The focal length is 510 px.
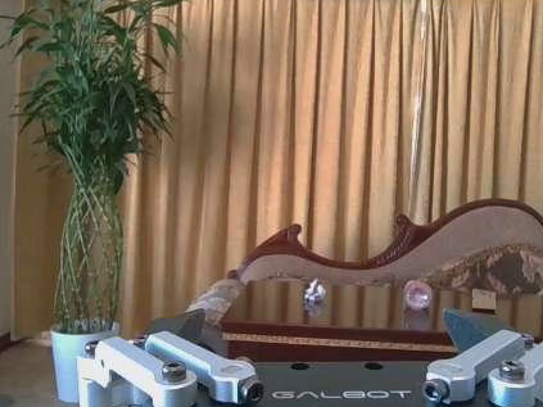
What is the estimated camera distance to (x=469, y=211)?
2590mm

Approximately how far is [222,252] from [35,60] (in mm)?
1678

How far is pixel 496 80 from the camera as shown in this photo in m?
3.13

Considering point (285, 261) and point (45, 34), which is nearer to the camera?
point (285, 261)

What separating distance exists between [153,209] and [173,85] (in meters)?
0.80

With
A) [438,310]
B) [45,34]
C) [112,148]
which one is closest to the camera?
[438,310]

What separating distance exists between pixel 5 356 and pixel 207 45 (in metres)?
2.26

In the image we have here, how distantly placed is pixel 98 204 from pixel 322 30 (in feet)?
5.67

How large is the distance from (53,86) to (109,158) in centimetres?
42.5

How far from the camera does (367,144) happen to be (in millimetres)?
3168

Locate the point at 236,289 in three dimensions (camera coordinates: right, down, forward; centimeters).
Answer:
(-16.1, 40.7, 240.9)

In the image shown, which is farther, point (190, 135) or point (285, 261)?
point (190, 135)

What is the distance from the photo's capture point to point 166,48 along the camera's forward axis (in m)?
2.92

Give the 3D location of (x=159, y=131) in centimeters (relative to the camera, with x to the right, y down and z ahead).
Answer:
(-70.6, -45.8, 325.6)

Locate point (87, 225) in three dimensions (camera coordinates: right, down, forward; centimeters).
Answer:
(-90.6, 10.7, 255.4)

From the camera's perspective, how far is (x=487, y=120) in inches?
122.93

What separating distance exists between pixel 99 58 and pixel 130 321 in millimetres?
1672

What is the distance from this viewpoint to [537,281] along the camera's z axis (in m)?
2.27

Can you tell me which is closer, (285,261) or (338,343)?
(338,343)

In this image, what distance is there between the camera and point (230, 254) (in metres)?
3.25

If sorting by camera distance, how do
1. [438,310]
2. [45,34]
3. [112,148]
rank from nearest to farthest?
1. [438,310]
2. [112,148]
3. [45,34]

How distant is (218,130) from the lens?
10.614ft

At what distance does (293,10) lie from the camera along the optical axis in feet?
10.44
